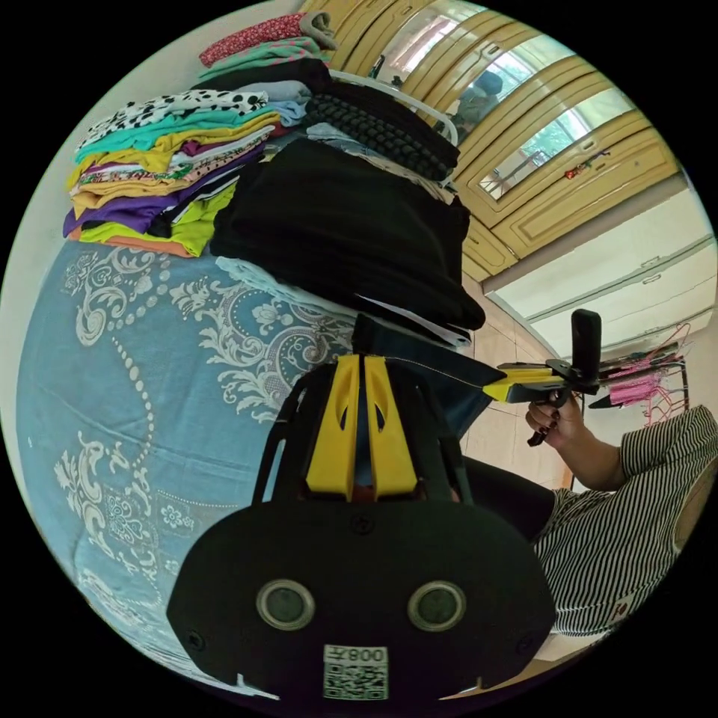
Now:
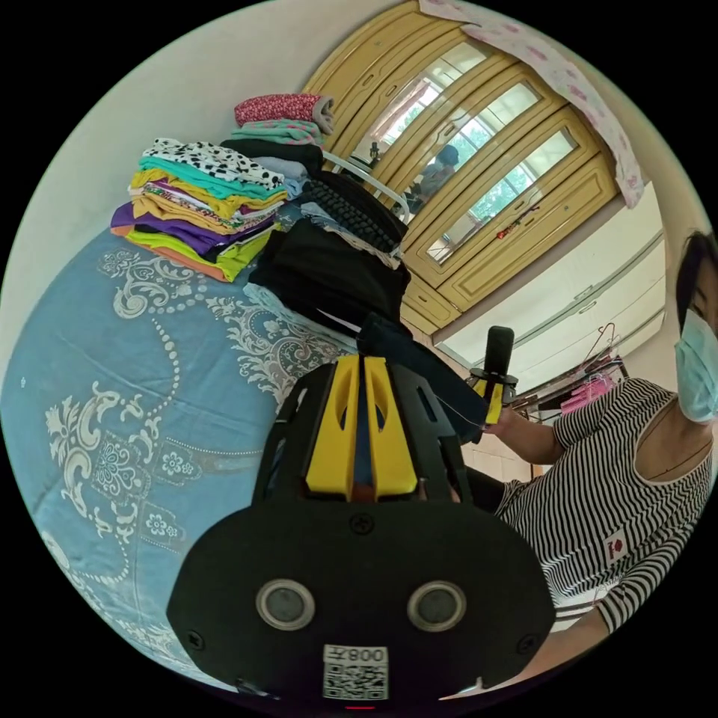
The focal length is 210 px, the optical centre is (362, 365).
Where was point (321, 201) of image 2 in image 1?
[332, 119]
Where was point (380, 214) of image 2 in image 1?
[422, 130]
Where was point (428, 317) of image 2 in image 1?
[479, 262]
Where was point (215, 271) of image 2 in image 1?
[174, 246]
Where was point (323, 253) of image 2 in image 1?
[335, 185]
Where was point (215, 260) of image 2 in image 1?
[169, 233]
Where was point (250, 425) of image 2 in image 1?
[248, 471]
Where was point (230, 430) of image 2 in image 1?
[225, 480]
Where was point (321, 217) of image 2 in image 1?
[336, 139]
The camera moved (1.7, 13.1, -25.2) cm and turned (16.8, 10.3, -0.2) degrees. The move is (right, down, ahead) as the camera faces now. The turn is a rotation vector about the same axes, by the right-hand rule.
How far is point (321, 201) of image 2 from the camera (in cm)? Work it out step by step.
In image 1: (332, 119)
Lens distortion: too large to triangulate
Estimated depth ≈ 84.7 cm
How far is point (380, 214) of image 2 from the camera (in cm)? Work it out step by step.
In image 1: (422, 130)
Lens distortion: too large to triangulate
Estimated depth ≈ 87.2 cm
